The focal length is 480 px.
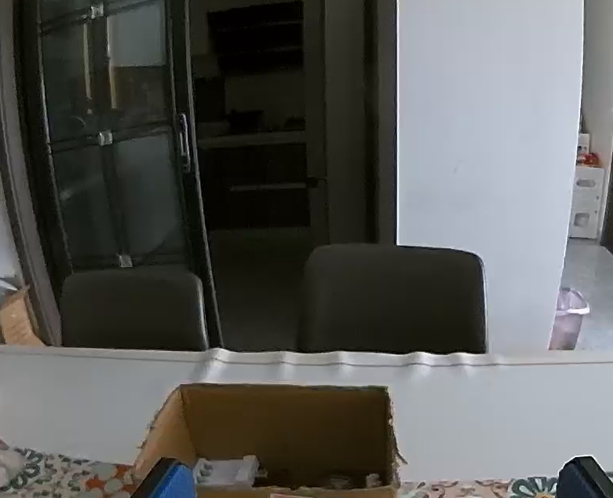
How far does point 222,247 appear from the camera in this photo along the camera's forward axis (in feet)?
11.784

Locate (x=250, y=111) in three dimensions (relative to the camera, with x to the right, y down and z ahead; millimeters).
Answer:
(-416, -998, 3396)

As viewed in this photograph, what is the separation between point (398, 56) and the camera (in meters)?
1.399

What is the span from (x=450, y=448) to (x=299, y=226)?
3.156 m

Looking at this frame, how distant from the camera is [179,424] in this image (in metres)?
0.495

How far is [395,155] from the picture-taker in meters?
1.508

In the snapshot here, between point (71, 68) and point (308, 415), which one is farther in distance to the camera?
point (71, 68)

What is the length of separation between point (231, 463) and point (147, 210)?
4.897 ft

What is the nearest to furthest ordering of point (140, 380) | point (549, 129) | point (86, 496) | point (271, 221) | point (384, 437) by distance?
point (384, 437)
point (86, 496)
point (140, 380)
point (549, 129)
point (271, 221)

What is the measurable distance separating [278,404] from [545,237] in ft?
4.441

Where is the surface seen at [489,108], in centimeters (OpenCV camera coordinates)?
(55.5, -46.1, 140.8)

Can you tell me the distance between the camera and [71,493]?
53.8cm

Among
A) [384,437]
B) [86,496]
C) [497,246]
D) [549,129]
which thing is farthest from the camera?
[497,246]

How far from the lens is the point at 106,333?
0.946m

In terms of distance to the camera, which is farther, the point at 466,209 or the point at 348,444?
the point at 466,209

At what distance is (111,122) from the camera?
173.9 centimetres

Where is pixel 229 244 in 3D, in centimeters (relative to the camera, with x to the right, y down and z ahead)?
(-57.9, -4.1, 362.6)

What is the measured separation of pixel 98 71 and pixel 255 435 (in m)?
1.655

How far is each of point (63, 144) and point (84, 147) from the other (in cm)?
10.9

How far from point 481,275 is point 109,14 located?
1.608 meters

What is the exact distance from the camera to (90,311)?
0.961 meters

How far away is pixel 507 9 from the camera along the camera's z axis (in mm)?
1290
